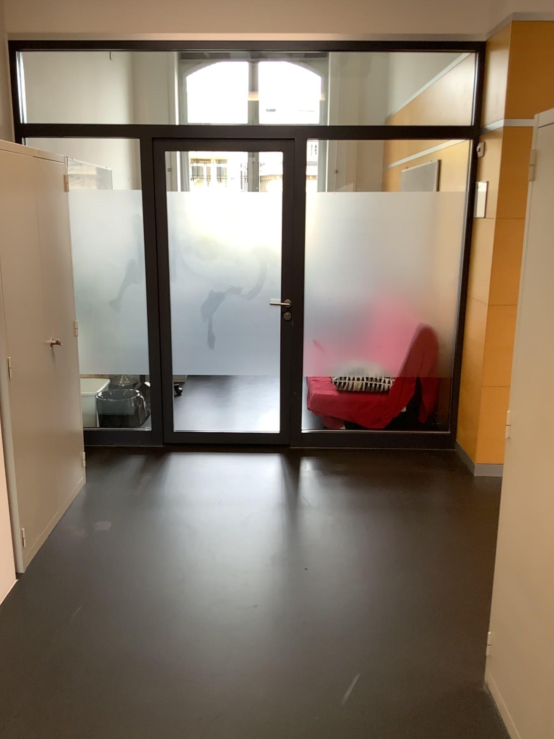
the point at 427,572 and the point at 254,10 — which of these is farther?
the point at 254,10

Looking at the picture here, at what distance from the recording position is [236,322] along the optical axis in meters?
4.44

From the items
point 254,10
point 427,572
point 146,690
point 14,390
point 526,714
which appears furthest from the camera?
point 254,10

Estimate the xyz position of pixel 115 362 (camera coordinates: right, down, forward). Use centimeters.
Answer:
(-112, -5, 451)

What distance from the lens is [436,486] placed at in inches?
156

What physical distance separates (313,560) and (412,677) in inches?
33.6

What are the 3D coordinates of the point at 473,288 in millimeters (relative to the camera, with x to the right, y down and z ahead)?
(1291, -529, 4286)

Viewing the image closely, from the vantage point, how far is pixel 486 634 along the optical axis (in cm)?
221

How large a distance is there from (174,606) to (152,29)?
10.9 feet

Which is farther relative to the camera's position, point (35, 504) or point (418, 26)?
point (418, 26)

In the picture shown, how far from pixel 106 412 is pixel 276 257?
5.46 feet

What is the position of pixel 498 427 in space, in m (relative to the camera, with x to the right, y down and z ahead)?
(1.34, 0.35, 3.98)

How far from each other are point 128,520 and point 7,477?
0.91 metres

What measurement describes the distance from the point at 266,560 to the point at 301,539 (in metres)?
0.27

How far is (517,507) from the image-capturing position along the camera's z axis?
2036 millimetres

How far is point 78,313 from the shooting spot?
4.41m

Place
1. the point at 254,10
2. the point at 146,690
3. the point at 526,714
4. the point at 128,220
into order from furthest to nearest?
1. the point at 128,220
2. the point at 254,10
3. the point at 146,690
4. the point at 526,714

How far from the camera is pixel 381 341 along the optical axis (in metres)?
4.46

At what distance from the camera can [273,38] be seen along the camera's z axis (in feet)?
13.2

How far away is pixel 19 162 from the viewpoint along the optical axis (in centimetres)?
279

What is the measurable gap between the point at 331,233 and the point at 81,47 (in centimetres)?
193

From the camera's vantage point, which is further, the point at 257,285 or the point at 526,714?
the point at 257,285

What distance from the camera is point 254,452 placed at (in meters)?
4.44
